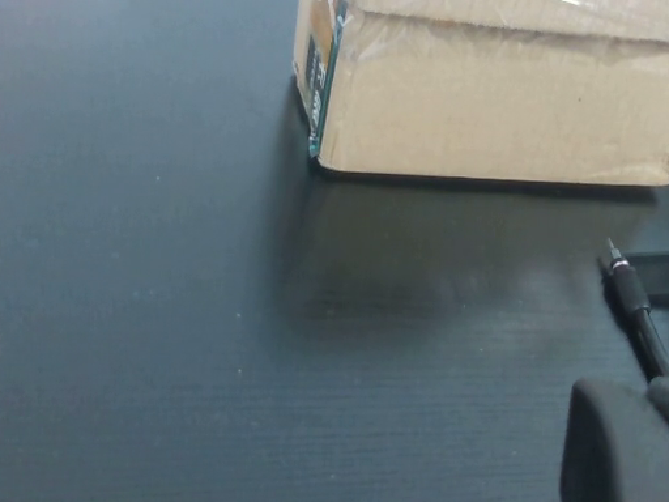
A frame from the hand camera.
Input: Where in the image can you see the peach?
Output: Peach not visible
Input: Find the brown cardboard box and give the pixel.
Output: (508, 90)
